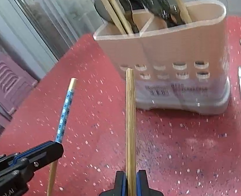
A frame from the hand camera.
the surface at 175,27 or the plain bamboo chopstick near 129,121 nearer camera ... plain bamboo chopstick near 129,121
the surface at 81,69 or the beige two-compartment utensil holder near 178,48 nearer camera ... beige two-compartment utensil holder near 178,48
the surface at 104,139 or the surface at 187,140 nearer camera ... surface at 187,140
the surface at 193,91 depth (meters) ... 0.214
